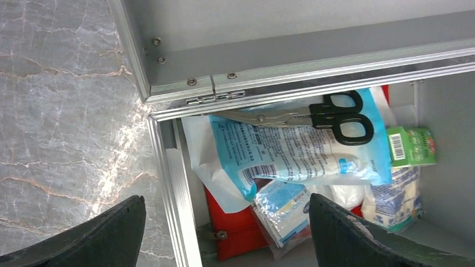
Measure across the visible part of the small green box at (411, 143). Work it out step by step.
Physical size ≈ 3.4 cm
Opposite edges: (410, 127), (413, 166)
Apparent size = sqrt((413 - 410)^2 + (166 - 127)^2) = 39 px
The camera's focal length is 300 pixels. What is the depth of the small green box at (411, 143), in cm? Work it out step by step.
Distance from the camera = focal length * physical size / apparent size = 300 * 3.4 / 39 = 26.2 cm
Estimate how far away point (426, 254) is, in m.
0.076
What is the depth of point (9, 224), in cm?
27.2
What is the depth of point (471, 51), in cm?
16.7
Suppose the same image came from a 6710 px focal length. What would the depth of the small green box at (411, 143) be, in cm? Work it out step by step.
Distance from the camera = focal length * physical size / apparent size = 6710 * 3.4 / 39 = 585.0 cm
